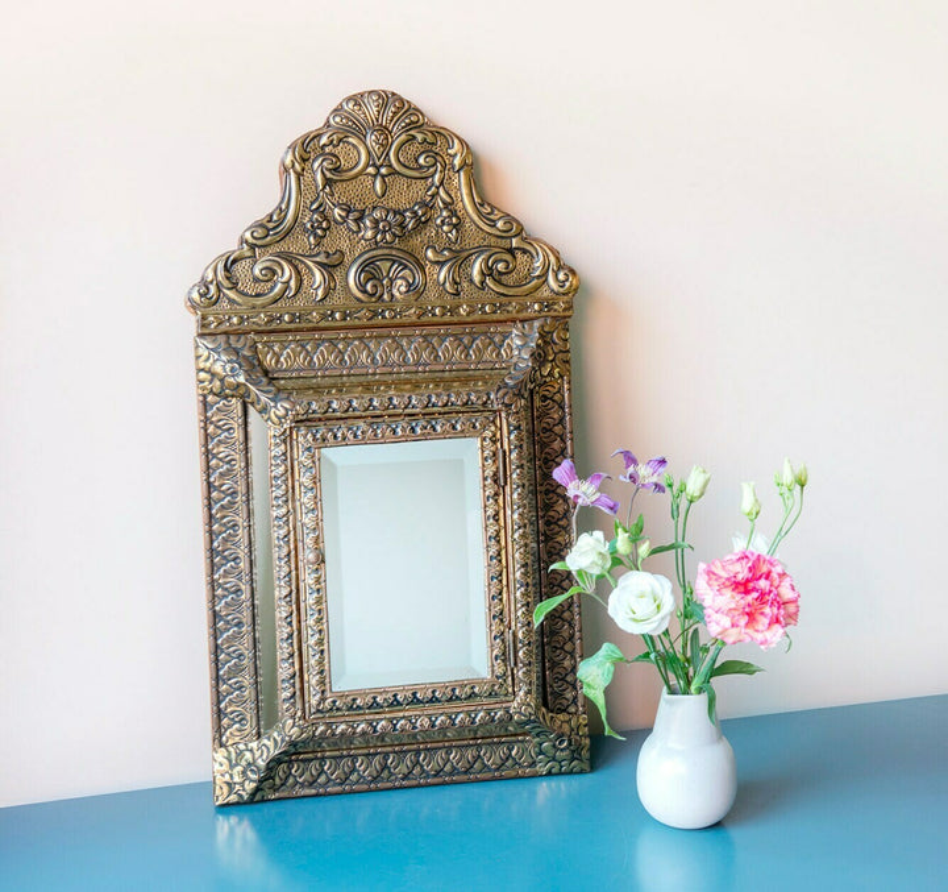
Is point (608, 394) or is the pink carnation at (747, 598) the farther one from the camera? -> Point (608, 394) is further.
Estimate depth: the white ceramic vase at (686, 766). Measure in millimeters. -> About 1037 mm.
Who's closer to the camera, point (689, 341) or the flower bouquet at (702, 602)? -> That would be the flower bouquet at (702, 602).
